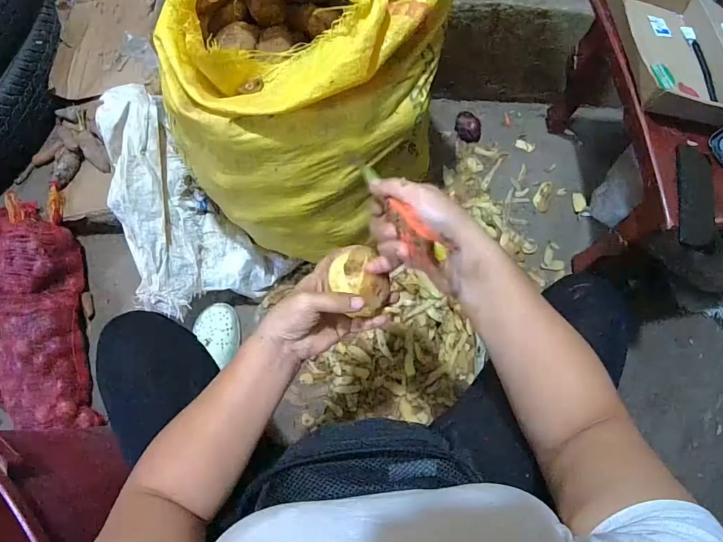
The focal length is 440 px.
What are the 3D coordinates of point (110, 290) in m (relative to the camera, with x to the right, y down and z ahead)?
(-0.602, 0.060, 0.927)

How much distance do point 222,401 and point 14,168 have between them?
0.999m

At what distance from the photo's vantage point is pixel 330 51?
474mm

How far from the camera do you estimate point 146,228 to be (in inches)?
27.29

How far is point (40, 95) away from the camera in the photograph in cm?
80.4

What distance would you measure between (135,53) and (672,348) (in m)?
1.523

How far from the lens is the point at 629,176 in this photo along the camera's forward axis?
2.745 ft

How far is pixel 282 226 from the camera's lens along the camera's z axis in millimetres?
680

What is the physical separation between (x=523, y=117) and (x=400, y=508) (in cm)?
96.1

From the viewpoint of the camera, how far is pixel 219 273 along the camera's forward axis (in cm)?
80.3

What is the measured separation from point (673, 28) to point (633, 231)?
0.388 m

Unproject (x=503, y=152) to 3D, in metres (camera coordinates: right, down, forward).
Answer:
(0.340, -0.270, 0.960)

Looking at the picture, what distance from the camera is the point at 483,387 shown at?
0.518 metres

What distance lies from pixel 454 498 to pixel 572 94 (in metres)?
0.945

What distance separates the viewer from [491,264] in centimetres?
36.0

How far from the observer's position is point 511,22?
0.715 meters

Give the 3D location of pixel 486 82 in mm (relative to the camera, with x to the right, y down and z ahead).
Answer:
(314, -447, 954)
